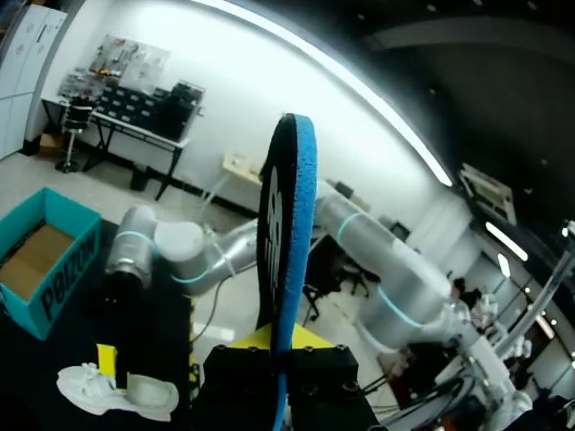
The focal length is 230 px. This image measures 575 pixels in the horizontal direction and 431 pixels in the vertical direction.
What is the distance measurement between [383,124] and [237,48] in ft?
8.156

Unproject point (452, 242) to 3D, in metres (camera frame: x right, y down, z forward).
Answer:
(3.891, 0.536, 4.344)

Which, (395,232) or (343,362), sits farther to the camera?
(395,232)

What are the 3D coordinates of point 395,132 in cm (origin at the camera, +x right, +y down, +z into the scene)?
(182.9, -144.2, 343.7)

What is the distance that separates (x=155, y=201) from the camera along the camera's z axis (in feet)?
8.041

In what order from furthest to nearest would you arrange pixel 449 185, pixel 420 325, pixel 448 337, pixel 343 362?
pixel 449 185 > pixel 448 337 > pixel 420 325 > pixel 343 362

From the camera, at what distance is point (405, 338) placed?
1.066 feet

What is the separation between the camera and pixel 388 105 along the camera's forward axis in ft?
8.592

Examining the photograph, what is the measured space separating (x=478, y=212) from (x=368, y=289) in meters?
3.582

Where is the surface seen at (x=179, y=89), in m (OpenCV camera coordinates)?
(-1.180, -1.434, 2.076)

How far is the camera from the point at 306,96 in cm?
284.9

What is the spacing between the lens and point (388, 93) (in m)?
2.760

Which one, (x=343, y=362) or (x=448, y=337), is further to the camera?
(x=448, y=337)

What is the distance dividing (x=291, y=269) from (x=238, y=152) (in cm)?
307.9

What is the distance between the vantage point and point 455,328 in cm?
43.8

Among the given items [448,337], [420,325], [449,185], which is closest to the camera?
[420,325]

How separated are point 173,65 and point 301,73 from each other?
168.2 cm

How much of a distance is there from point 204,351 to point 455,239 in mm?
5456

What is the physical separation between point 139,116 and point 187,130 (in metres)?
0.632

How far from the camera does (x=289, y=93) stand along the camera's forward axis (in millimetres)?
2778

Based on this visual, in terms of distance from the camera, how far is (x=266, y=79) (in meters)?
2.623

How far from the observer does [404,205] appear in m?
4.124

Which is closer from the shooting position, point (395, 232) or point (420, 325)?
point (420, 325)
